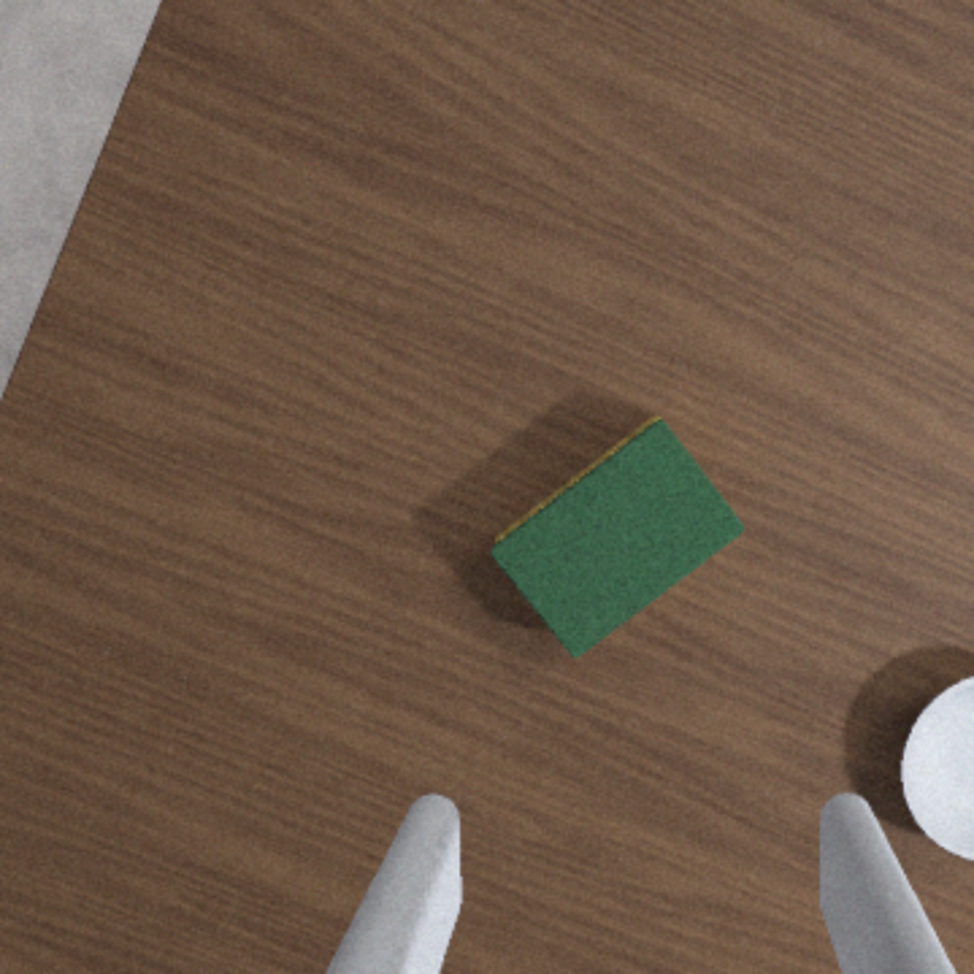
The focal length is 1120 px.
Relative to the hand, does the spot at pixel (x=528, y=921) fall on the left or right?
left

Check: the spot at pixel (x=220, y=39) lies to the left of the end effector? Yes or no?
yes

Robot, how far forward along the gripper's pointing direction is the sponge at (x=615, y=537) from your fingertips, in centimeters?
28.4 centimetres

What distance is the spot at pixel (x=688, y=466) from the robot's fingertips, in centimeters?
28.6 centimetres

